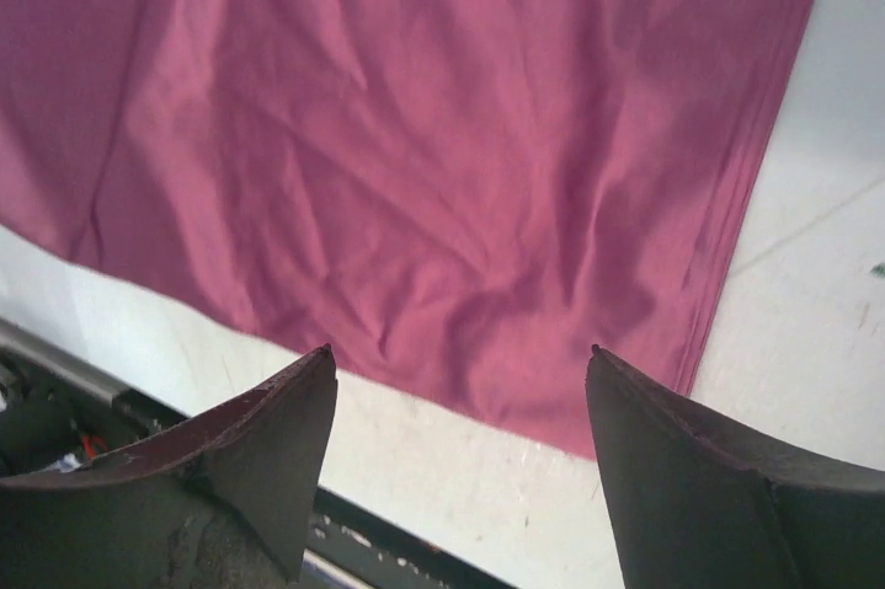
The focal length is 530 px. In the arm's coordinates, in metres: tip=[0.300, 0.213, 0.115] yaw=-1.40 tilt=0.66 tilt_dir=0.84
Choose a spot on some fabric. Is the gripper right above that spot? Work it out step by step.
Fabric: at (427, 183)
Spot straight below the gripper: (560, 256)
Offset right in the picture ≈ -0.065 m
Offset up in the picture ≈ 0.027 m
Picture right, in the arm's axes = (cos(yaw), sin(yaw)) = (cos(-1.40), sin(-1.40)) = (0.170, -0.985)
Picture up, in the arm's axes = (-sin(yaw), cos(yaw)) = (0.985, 0.170)
Move = offset right × picture right + offset up × picture up = -0.065 × (0.170, -0.985) + 0.027 × (0.985, 0.170) = (0.016, 0.069) m
Target = tip + move = (0.300, 0.213) + (0.016, 0.069) = (0.316, 0.282) m
Length of the move = √(0.016² + 0.069²) = 0.071 m
Lined up (within 0.02 m)? 0.071 ≥ 0.02, so no
